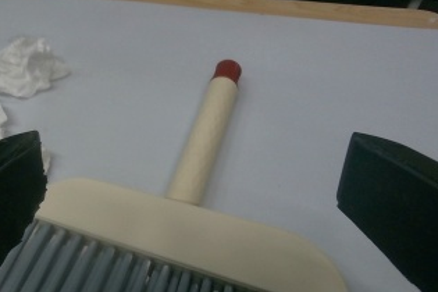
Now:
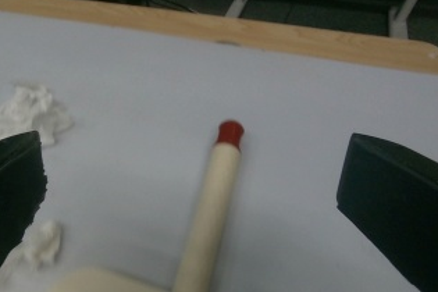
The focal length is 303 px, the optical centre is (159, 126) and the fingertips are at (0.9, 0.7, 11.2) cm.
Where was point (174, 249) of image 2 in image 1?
[167, 169]
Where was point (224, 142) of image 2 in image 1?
[222, 76]
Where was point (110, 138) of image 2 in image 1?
[106, 83]
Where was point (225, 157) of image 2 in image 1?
[223, 88]
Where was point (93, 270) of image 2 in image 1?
[85, 180]
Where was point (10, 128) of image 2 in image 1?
[7, 69]
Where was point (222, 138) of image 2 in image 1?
[219, 73]
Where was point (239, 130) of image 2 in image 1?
[237, 68]
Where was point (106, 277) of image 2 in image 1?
[98, 184]
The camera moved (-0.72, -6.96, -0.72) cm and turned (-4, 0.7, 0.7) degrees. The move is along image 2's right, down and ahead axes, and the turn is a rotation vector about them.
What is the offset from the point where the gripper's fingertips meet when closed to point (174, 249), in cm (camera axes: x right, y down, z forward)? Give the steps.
Same point in image 1: (167, 169)
Lens distortion: small
Corrected for the turn = (167, 169) rotated by (4, -0.7, -0.7) degrees = (164, 148)
Disparity in y = 148 - 249 = -101 px
Pixels from centre = 148 - 126 = 22 px
Depth = (focal length * move down - pixels from centre * move ahead) / disparity = (303 * (-6.96) - 22 * (-0.72)) / (-101) = (-2108.88 - (-15.84)) / (-101) = -2093.04 / (-101) = 20.7 cm
Right of the camera = (x - centre x) * depth / focal length = (174 - 159) * 20.7 / 303 = 1.0 cm
Down from the camera = (y - centre y) * depth / focal length = (249 - 126) * 20.7 / 303 = 8.4 cm
Offset = (right, down, depth) - fingertips = (1.0, 8.4, 20.7) - (0.9, 0.7, 11.2) = (0.1, 7.7, 9.5) cm
Between the fingers? no
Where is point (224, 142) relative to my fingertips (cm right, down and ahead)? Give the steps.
Same point in image 1: (222, 76)
Lens distortion: small
Corrected for the turn = (222, 76) rotated by (4, -0.7, -0.7) degrees = (218, 53)
Disparity in y = 53 - 142 = -89 px
Pixels from centre = 53 - 126 = -73 px
Depth = (focal length * move down - pixels from centre * move ahead) / disparity = (303 * (-6.96) - (-73) * (-0.72)) / (-89) = (-2108.88 - 52.56) / (-89) = -2161.44 / (-89) = 24.3 cm
Right of the camera = (x - centre x) * depth / focal length = (224 - 159) * 24.3 / 303 = 5.2 cm
Down from the camera = (y - centre y) * depth / focal length = (142 - 126) * 24.3 / 303 = 1.3 cm
Offset = (right, down, depth) - fingertips = (5.2, 1.3, 24.3) - (0.9, 0.7, 11.2) = (4.3, 0.6, 13.1) cm
Between the fingers? no
